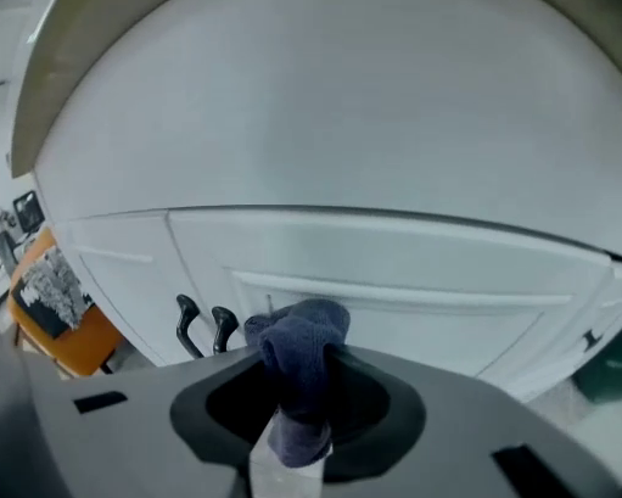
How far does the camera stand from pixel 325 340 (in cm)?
9.1

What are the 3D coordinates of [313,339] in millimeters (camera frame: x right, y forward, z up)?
(1, 88, -46)

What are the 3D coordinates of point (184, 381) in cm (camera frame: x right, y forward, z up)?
(-4.9, 5.3, -5.2)

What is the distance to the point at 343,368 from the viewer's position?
79mm

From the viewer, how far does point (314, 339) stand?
0.290ft

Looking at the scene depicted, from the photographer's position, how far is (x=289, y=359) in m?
0.081

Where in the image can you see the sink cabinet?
(426, 264)

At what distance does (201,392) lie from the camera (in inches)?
1.96

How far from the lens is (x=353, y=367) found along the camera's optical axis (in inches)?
2.97

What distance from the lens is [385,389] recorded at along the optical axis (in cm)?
5.9

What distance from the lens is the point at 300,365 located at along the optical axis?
8.2 centimetres

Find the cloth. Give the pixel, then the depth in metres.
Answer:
(301, 346), 0.084 metres
